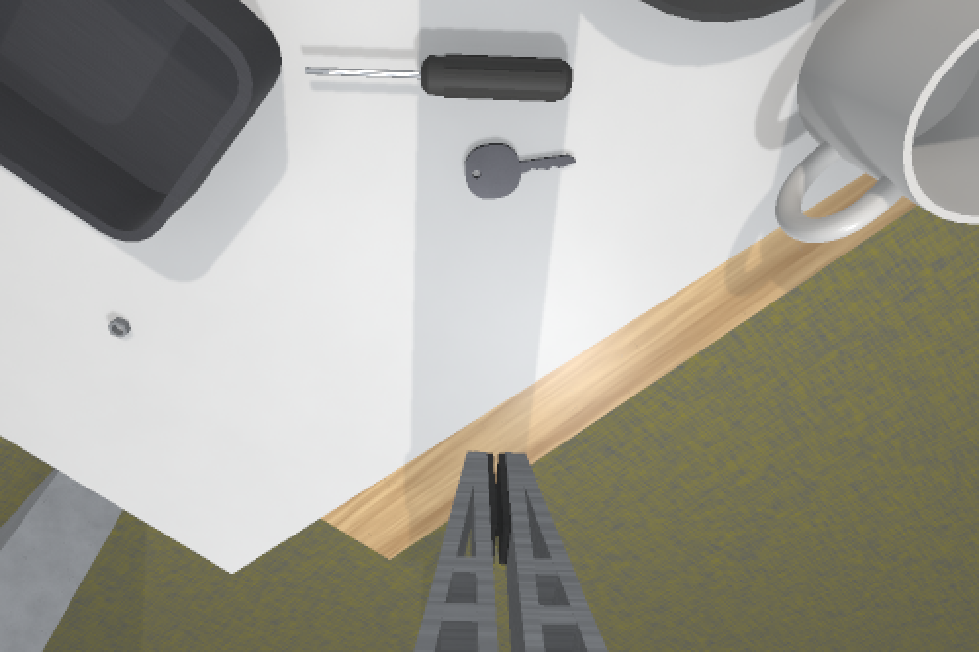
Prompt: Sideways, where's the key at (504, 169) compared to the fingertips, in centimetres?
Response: 1.4 centimetres to the right, more or less.

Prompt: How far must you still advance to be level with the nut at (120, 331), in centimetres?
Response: Close to 19.7 centimetres.

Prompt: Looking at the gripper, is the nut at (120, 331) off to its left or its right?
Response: The answer is left.

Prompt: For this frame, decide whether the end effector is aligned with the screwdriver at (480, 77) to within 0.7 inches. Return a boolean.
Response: False

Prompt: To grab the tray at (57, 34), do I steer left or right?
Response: From what I can see, left.

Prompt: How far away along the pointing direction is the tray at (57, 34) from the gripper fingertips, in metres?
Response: About 0.198 metres along the axis.

